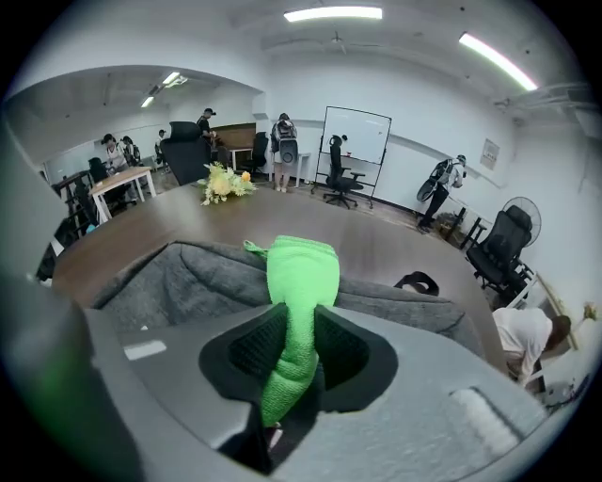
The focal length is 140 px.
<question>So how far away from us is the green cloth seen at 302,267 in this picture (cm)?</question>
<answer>The green cloth seen at 302,267 sits about 11.0 centimetres away.</answer>
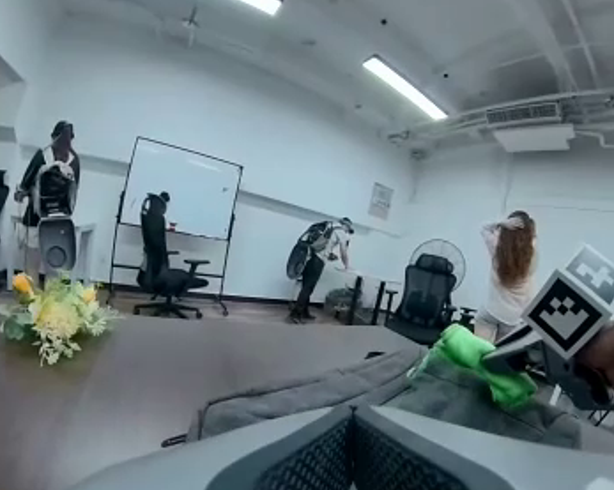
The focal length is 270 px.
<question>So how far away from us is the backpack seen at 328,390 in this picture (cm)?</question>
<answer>The backpack seen at 328,390 sits about 31.6 centimetres away.</answer>
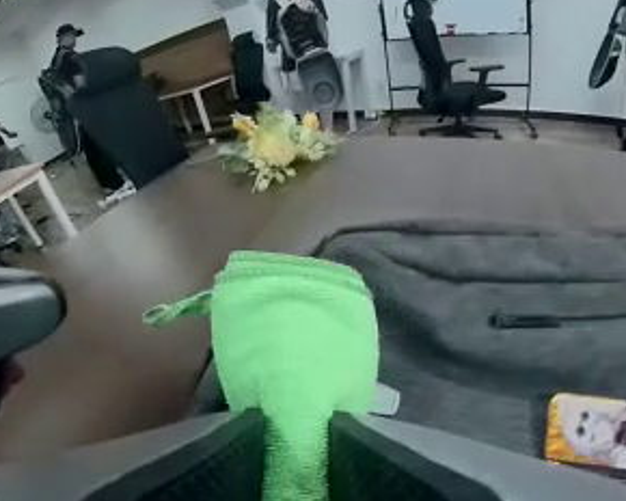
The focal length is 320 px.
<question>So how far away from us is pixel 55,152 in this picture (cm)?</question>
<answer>Pixel 55,152 sits about 491.5 centimetres away.</answer>
